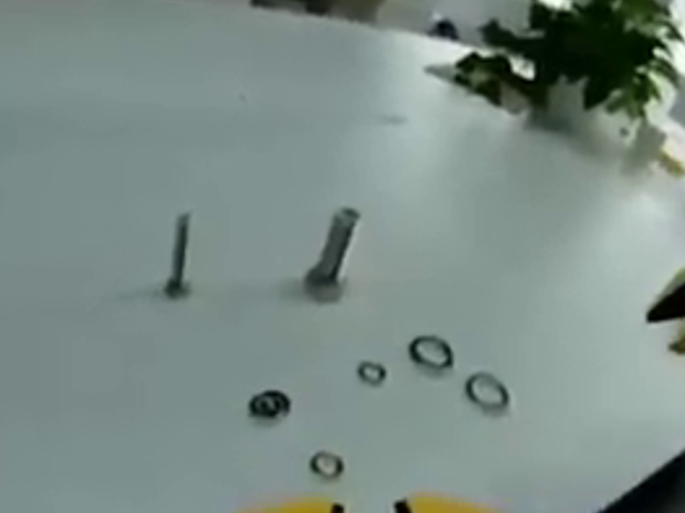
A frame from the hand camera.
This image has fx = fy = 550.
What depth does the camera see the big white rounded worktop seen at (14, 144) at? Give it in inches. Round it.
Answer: 18 inches from the camera.
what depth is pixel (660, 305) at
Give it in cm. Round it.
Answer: Looks like 30 centimetres.
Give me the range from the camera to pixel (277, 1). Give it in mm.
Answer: The camera is 3949 millimetres from pixel (277, 1).
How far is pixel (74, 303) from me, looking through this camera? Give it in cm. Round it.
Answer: Roughly 33 centimetres from the viewpoint.
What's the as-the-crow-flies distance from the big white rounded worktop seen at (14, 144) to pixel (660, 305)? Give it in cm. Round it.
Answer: Best guess: 55 centimetres.
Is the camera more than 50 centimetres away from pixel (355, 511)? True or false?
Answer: false
